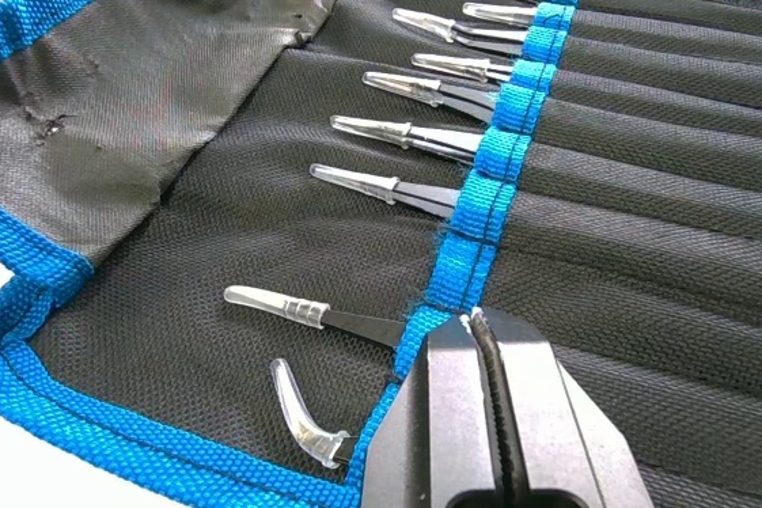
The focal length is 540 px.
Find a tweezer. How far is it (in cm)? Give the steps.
Position in the image: (472, 102)
Edges: (368, 72), (494, 108)
Span in pixels = sqrt((494 - 368)^2 + (108 - 72)^2) = 131 px
Real span ≈ 3.7 cm
Distance from the camera = focal length * real span / span in pixels = 540 * 3.7 / 131 = 15.3 cm
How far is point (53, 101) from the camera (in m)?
0.14
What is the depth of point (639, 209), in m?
0.12
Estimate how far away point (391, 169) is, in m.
0.13
